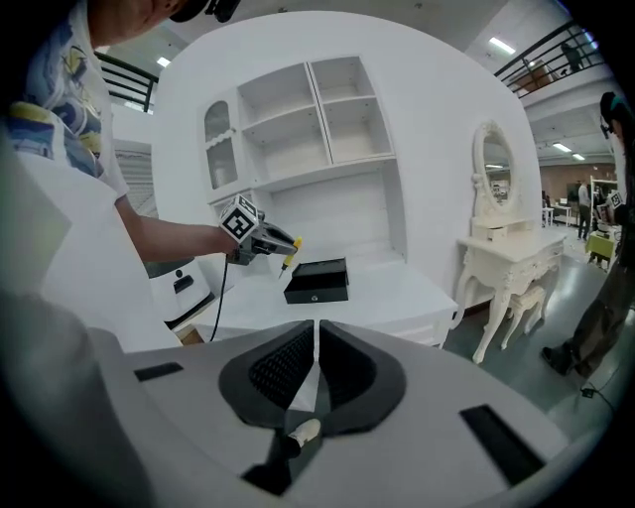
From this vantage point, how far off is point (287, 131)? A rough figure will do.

Approximately 71 cm.

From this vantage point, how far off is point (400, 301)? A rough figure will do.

Approximately 44 cm.

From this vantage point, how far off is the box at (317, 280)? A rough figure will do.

Approximately 63 cm.

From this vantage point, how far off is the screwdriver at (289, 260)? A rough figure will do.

Approximately 41 cm.

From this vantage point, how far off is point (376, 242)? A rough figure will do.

Approximately 90 cm.

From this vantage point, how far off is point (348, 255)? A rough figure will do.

Approximately 94 cm.

